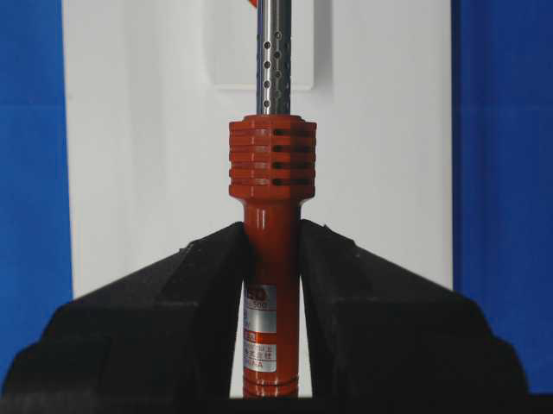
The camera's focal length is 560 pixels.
Q1. Guess how far the handle @ column 271, row 216 is from the lens. (Unit: cm) Reply in plain English.
A1. The depth of the handle @ column 271, row 216 is 14.9 cm.

Q2. What distance separates the spot at column 397, row 242 from the camera in cm? Reply in plain English.
A2. The picture puts the spot at column 397, row 242 at a depth of 33.1 cm.

Q3. Which one is closer to the lens, the spot at column 111, row 266 or the spot at column 337, row 287, in this image? Reply in plain English.
A3. When the spot at column 111, row 266 and the spot at column 337, row 287 are compared by distance to the camera, the closer is the spot at column 337, row 287.

